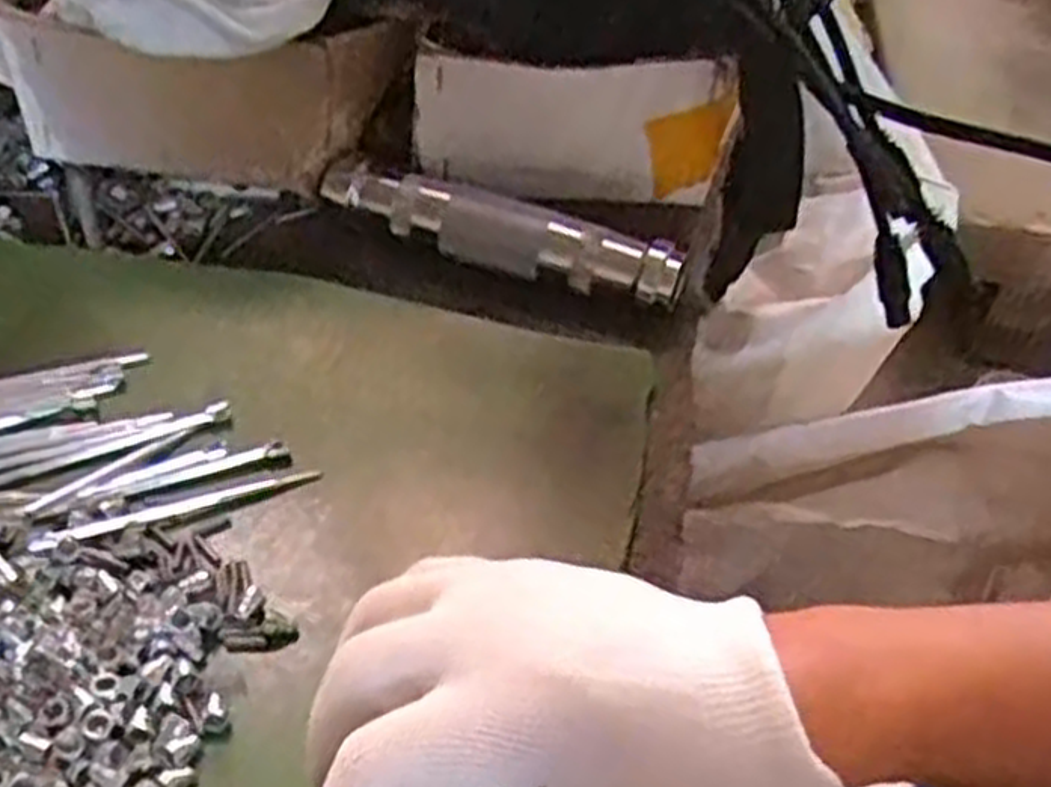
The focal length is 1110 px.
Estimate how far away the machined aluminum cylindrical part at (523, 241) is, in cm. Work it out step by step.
Edge pixels: (321, 184), (681, 286)
Actual size ≈ 14.2 cm
Size in the image = √((681 - 321)² + (286 - 184)²) = 374 px
Depth = focal length · actual size / size in the image = 1110 · 14.2 / 374 = 42.1 cm
